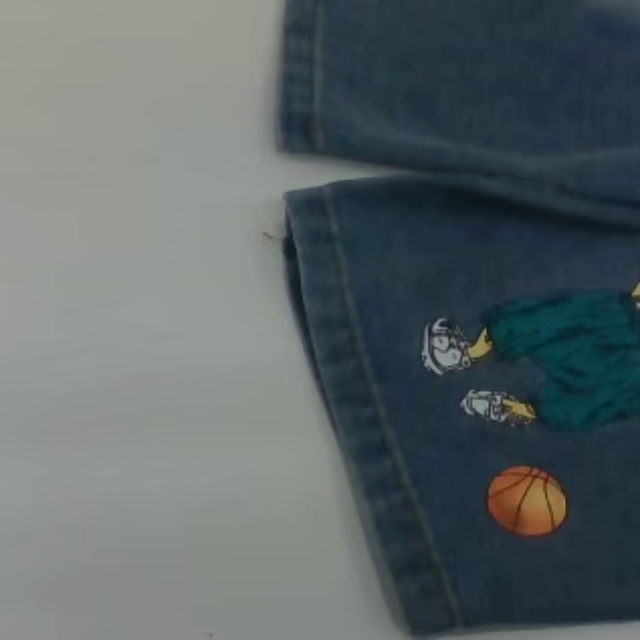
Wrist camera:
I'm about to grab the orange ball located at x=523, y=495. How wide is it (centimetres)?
2.6

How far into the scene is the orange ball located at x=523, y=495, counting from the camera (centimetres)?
42.0

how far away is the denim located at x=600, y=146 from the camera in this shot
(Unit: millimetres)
486

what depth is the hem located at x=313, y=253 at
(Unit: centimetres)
47.2

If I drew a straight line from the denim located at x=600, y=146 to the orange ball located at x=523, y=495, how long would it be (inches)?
6.3

